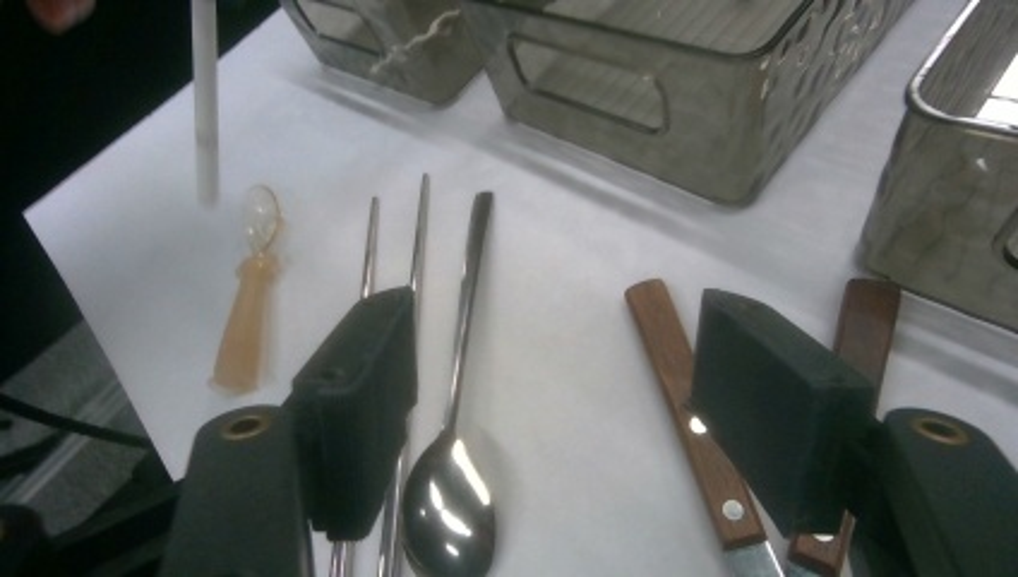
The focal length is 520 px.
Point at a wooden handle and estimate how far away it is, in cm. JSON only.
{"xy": [740, 532], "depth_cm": 15.3}
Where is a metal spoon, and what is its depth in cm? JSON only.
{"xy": [447, 498], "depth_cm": 18.3}
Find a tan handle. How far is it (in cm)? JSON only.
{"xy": [238, 361], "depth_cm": 25.1}
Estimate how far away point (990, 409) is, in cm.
15.8
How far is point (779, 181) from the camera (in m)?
0.223
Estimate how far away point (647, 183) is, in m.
0.245
